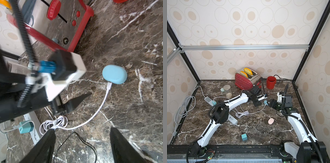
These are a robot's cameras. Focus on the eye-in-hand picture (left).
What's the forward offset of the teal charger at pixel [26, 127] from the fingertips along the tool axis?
7.3in
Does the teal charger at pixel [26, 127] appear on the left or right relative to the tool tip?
left
